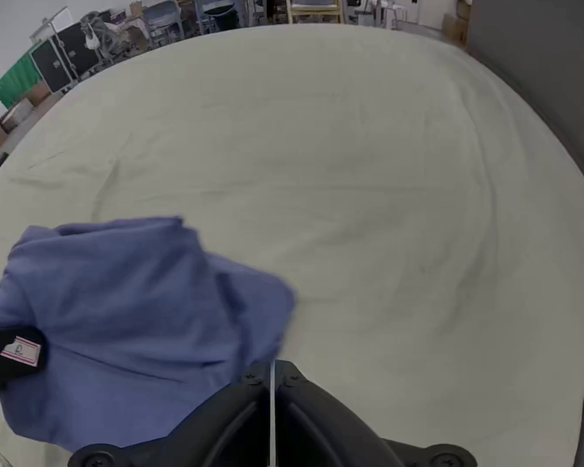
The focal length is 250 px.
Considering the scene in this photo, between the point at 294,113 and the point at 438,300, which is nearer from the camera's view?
the point at 438,300

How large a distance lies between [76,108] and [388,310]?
3.488 ft

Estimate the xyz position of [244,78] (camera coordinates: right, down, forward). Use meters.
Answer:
(-0.093, -0.328, 0.457)

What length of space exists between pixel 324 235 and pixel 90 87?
124.6cm

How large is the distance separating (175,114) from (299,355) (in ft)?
1.430

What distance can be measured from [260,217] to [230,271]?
0.216 feet

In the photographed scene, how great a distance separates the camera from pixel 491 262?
209 millimetres

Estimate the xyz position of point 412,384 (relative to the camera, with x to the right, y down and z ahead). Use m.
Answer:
(0.097, 0.114, 0.156)

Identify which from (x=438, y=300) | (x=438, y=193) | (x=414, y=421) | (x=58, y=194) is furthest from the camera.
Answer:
(x=58, y=194)

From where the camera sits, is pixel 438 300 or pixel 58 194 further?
pixel 58 194

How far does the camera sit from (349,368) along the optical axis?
167 millimetres

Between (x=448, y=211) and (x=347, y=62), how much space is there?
44.9 centimetres

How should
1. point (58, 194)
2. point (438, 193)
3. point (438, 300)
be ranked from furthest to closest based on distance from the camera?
1. point (58, 194)
2. point (438, 193)
3. point (438, 300)

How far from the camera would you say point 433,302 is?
0.192 meters

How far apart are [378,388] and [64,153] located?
0.700m

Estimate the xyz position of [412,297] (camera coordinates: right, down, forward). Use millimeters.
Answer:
(106, 52, 196)

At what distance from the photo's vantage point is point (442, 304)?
0.190 metres

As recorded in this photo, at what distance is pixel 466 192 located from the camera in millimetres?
260

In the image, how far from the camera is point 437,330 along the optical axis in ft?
0.584

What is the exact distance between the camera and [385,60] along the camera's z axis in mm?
514

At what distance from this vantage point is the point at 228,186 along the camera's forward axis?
0.900 ft

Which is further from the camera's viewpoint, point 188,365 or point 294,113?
point 294,113

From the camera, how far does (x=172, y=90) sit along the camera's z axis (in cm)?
47.1
